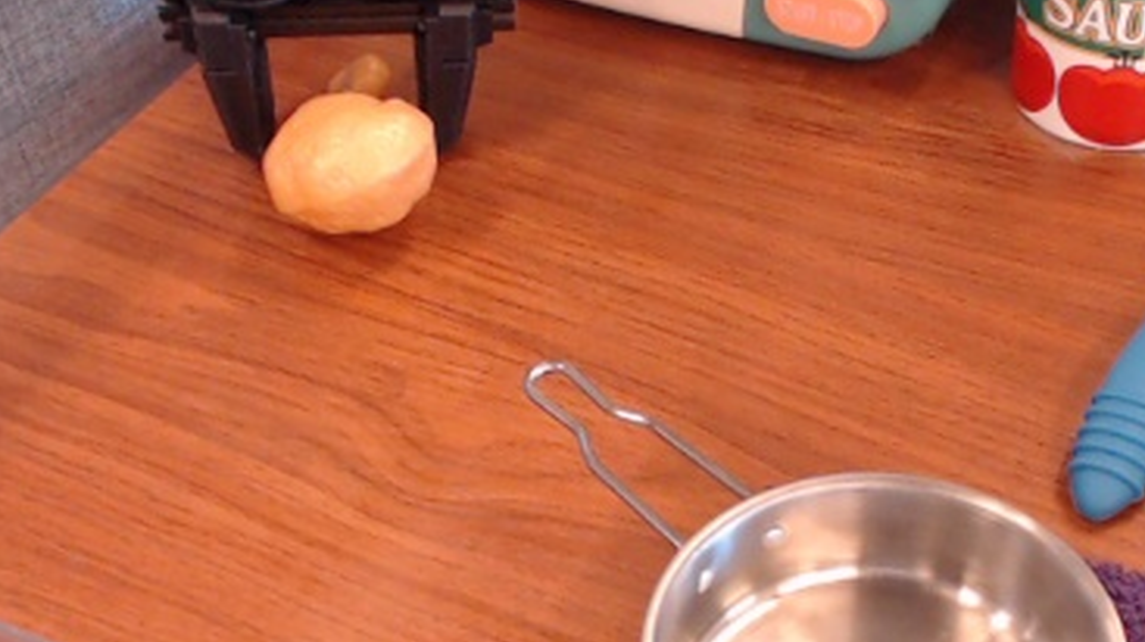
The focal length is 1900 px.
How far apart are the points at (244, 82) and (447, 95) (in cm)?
5.8
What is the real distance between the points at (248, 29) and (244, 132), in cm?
3.3
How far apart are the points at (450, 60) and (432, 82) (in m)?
0.009
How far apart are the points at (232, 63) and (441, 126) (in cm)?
6.2
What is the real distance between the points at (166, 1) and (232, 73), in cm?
2.7
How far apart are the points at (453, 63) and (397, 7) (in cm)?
2.2
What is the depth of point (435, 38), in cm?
54.3
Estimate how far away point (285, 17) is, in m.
0.54
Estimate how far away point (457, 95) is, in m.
0.56
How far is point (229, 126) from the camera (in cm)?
55.4
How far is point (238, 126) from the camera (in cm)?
55.4
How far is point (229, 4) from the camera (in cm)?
53.6
